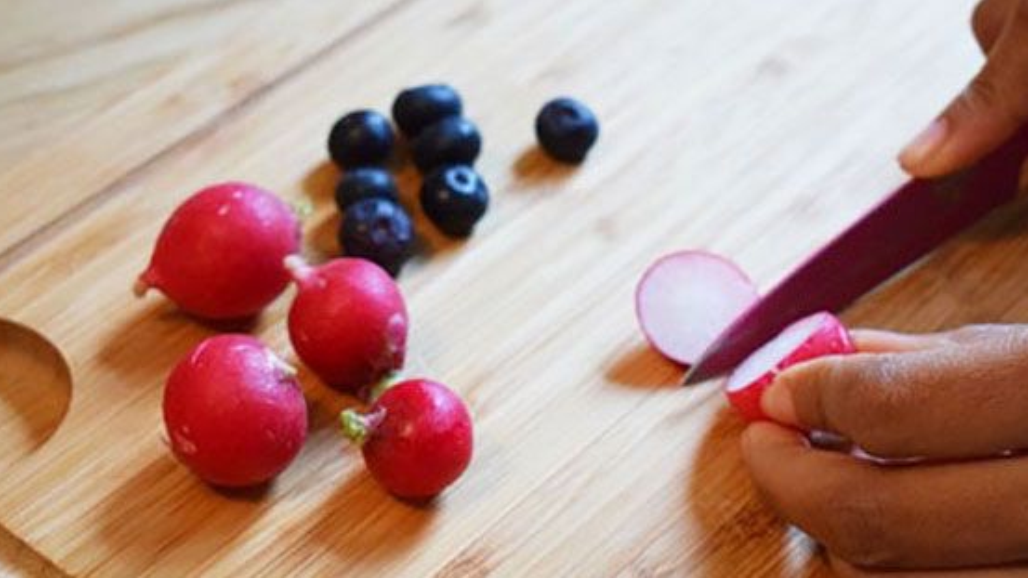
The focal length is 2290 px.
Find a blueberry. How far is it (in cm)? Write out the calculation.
Position in the image: (378, 233)
Edges: (344, 212), (409, 253)
Size in the image = sqrt((409 - 344)^2 + (253 - 212)^2) = 77 px
Actual size ≈ 1.7 cm
Depth = focal length * actual size / size in the image = 2290 * 1.7 / 77 = 50.6 cm
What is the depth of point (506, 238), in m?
0.504
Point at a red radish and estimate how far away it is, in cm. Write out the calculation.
Position in the image: (224, 251)
Edges: (136, 294), (292, 210)
Size in the image = sqrt((292 - 136)^2 + (294 - 210)^2) = 177 px
Actual size ≈ 3.7 cm
Depth = focal length * actual size / size in the image = 2290 * 3.7 / 177 = 47.9 cm
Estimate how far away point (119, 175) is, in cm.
51.8
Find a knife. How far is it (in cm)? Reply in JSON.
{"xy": [937, 197], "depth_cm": 49.5}
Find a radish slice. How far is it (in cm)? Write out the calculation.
Position in the image: (785, 357)
Edges: (729, 400), (837, 320)
Size in the image = sqrt((837 - 729)^2 + (400 - 320)^2) = 134 px
Actual size ≈ 2.7 cm
Depth = focal length * actual size / size in the image = 2290 * 2.7 / 134 = 46.1 cm
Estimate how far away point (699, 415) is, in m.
0.471
